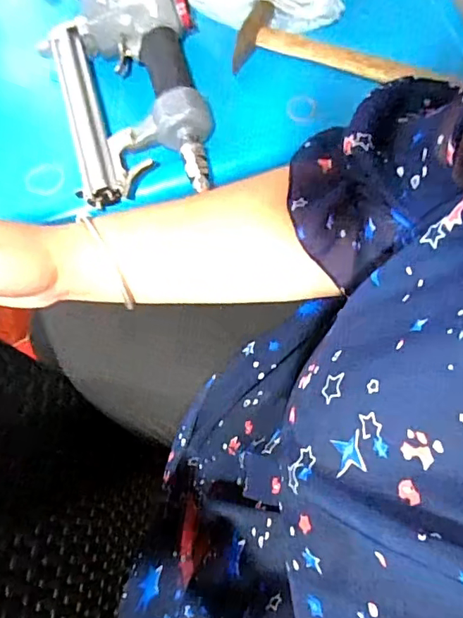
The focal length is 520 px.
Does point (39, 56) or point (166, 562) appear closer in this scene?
point (166, 562)

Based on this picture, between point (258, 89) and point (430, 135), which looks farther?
point (258, 89)

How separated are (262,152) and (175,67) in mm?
119

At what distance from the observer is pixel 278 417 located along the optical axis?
0.388 meters

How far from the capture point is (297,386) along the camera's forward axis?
0.284 m

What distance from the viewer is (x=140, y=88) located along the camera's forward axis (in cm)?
60.4

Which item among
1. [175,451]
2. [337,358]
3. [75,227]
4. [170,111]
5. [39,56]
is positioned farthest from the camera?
[39,56]

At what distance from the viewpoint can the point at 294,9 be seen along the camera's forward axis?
609 mm

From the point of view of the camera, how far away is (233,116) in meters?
0.577

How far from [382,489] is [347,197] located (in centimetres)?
18.8

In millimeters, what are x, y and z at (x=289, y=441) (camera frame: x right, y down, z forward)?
(31, 71, 267)

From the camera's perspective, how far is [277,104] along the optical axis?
58.1cm

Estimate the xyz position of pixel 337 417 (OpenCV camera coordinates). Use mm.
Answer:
(49, 51, 236)

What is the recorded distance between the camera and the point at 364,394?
8.90 inches

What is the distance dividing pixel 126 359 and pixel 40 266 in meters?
0.160

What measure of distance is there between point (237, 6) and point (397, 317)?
1.760 ft

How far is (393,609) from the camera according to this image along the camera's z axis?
191mm

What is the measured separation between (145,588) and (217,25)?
1.969 ft

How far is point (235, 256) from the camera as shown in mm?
363

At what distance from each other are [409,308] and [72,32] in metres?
0.525

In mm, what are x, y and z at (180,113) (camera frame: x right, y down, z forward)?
(-48, -182, 510)

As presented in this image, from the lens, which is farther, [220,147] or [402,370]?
[220,147]

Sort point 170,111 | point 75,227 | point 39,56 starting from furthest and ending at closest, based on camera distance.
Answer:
point 39,56 > point 170,111 > point 75,227
